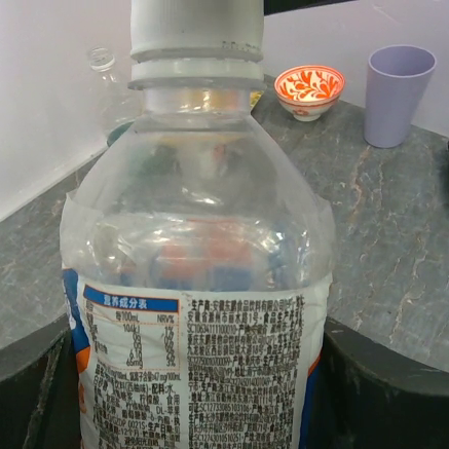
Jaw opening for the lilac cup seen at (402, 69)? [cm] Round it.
I'd estimate 8 cm.
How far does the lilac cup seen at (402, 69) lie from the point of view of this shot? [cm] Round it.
I'd say 58 cm.
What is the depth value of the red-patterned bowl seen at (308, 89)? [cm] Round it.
Looks like 71 cm.
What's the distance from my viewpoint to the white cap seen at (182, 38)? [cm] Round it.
Its depth is about 8 cm.
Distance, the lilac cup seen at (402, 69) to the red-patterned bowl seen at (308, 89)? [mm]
Roughly 168 mm.
